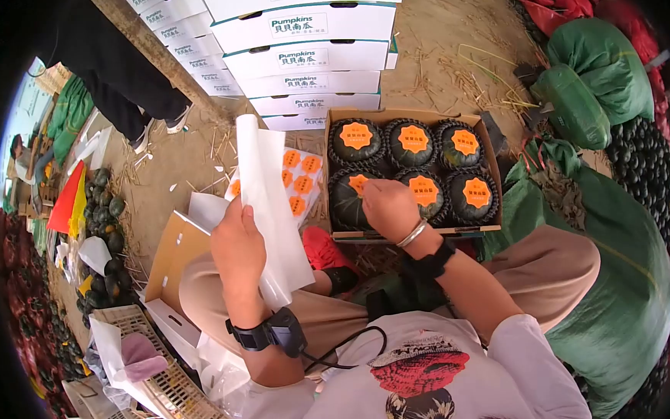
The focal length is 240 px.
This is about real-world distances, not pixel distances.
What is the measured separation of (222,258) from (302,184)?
0.48 metres

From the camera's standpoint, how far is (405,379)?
0.19 meters

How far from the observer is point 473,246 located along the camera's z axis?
21.70 inches

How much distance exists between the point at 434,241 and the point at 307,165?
1.617 feet

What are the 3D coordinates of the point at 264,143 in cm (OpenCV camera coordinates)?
(-10.4, -9.8, 32.6)

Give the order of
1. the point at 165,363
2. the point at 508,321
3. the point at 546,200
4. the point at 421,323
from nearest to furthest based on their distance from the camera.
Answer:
the point at 508,321
the point at 421,323
the point at 165,363
the point at 546,200

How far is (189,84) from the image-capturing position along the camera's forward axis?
467 millimetres

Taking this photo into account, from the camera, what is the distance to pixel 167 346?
23.27 inches

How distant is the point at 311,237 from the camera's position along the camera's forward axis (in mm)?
624

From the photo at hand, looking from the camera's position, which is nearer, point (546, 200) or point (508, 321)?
point (508, 321)

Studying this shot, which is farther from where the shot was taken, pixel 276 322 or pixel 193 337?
pixel 193 337

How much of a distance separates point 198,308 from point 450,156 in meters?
0.55

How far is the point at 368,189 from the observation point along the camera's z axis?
34.2 cm

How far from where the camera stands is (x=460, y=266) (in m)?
0.28

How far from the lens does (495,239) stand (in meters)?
0.55

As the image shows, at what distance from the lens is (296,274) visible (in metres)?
0.36

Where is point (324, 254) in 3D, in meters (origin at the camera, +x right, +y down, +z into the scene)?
(-0.028, 0.116, 0.604)

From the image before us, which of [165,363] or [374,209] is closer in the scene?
[374,209]

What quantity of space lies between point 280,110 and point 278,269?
0.49m

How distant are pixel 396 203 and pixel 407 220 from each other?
0.102 feet

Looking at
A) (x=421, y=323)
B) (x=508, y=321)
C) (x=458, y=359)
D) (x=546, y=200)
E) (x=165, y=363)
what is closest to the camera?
(x=458, y=359)

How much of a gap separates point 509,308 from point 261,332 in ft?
1.13

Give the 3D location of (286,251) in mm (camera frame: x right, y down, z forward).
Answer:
(-76, 65, 359)
